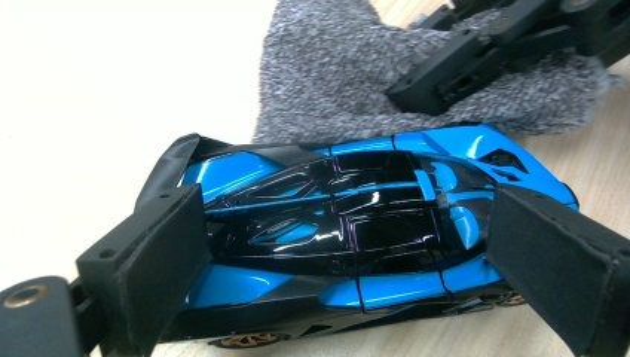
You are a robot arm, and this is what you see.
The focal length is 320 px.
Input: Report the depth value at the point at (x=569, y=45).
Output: 10.4 centimeters.
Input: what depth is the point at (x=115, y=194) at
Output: 14.2 centimeters.
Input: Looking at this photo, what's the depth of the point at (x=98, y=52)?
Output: 20.2 centimeters.
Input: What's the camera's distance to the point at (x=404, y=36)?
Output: 12.8 centimeters.
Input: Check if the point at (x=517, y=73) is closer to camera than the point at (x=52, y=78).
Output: Yes.
